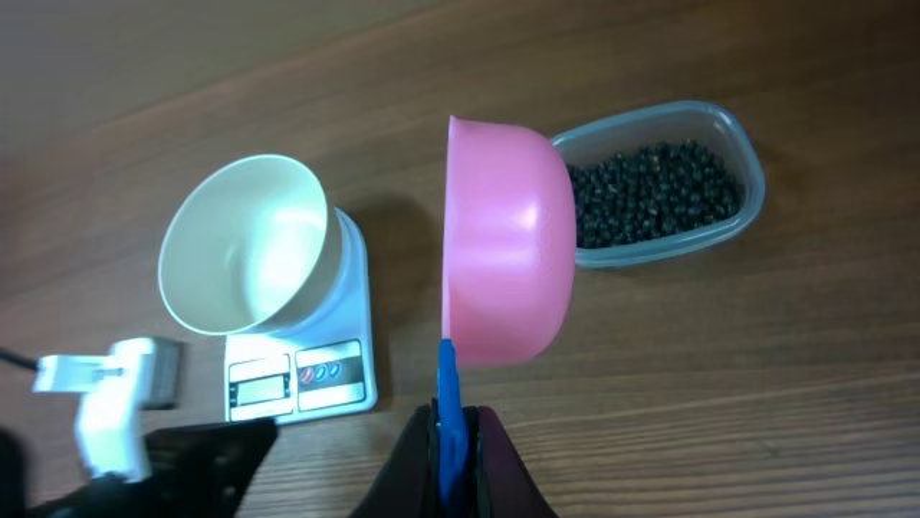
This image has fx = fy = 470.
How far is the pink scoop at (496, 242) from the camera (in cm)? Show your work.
Actual size ≈ 3.4 cm
Opposite edges: (444, 240), (576, 245)
Size in pixels = √((576 - 444)² + (245 - 240)²) = 132 px
Distance from the camera = focal length × actual size / size in pixels = 470 × 3.4 / 132 = 12.1 cm
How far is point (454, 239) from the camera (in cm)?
11.0
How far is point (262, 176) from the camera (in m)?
0.437
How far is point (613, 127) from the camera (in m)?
0.373
